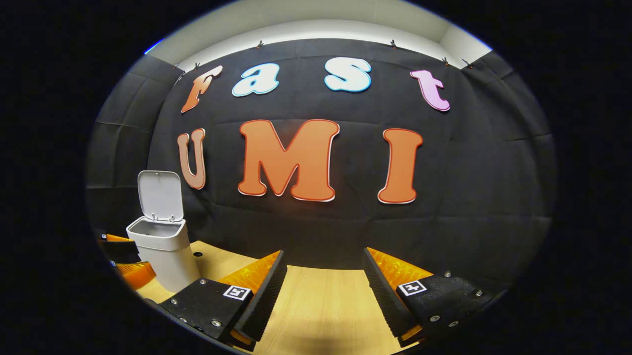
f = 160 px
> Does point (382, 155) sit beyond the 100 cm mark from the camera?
Nope
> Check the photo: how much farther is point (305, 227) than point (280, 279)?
46.5 cm
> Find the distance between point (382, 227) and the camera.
55.7 cm
